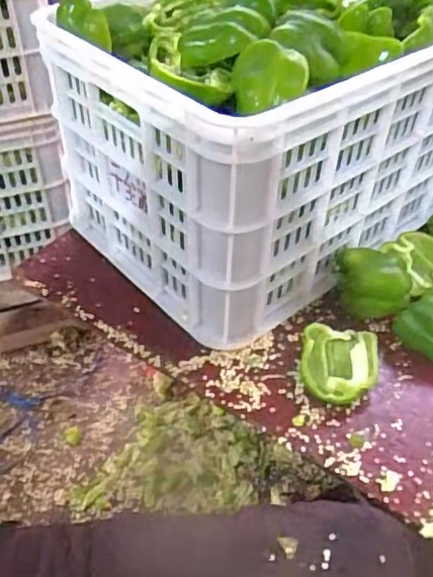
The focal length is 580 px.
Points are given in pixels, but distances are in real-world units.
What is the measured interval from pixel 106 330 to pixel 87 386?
1.320 ft

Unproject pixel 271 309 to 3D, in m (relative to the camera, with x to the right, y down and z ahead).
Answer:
(0.063, 0.023, 0.676)

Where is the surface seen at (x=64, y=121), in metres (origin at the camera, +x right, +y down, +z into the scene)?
(-0.181, -0.198, 0.675)

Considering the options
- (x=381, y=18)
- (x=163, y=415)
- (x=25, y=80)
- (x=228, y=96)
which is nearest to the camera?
(x=228, y=96)

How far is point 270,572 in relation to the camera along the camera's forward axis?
476 millimetres

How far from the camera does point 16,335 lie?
1.072 meters

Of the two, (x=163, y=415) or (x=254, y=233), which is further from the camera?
(x=163, y=415)

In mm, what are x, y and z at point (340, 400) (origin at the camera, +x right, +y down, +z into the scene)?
(124, 112, 597)

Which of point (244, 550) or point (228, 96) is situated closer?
point (244, 550)

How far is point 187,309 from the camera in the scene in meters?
0.666

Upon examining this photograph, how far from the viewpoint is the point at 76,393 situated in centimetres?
103.5

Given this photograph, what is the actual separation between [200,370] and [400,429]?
0.210 m

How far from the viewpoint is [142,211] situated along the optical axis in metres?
0.656

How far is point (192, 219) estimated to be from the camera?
1.822 feet

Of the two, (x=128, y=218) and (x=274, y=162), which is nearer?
(x=274, y=162)

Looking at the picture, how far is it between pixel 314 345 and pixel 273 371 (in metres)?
0.052

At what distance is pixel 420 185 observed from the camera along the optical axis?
2.465ft

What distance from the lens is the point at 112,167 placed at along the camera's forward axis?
0.648m

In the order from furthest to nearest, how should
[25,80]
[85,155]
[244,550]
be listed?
[25,80]
[85,155]
[244,550]

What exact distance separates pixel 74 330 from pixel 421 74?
76.6 centimetres

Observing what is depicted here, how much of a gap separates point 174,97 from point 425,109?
298mm

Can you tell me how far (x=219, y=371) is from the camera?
2.084 ft

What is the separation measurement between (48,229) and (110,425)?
0.343 metres
